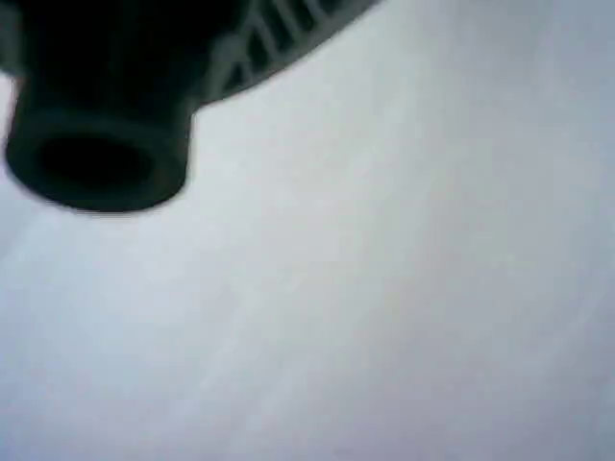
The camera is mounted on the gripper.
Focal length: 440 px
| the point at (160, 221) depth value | 24.6cm |
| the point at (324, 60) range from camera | 23.4cm |
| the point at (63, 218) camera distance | 24.4cm |
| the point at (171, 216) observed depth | 24.5cm |
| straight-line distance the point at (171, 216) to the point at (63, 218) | 5.9cm |
